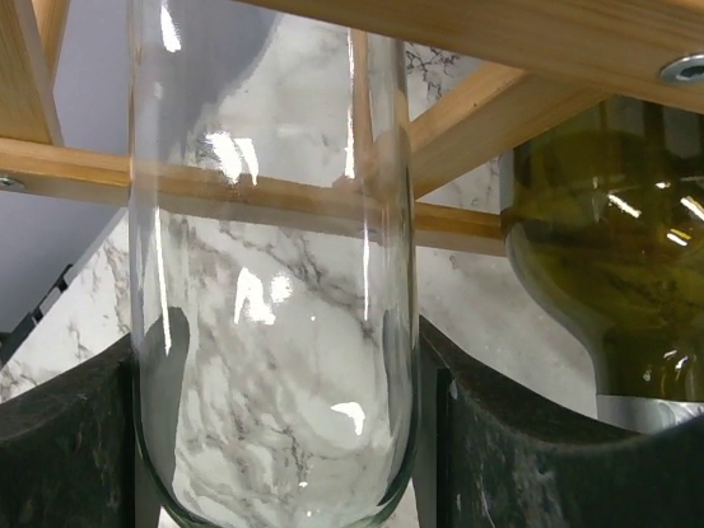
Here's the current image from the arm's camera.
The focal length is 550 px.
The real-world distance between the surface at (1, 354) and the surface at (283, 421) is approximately 373 mm.
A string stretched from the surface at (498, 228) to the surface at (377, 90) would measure 85 mm.
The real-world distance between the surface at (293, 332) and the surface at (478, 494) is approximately 38 mm.
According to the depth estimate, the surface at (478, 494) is 75 mm from the camera.
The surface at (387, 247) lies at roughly 102 mm from the camera.
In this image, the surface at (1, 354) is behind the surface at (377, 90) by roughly 275 mm.
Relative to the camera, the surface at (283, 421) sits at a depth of 93 mm.
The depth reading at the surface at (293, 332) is 94 mm.
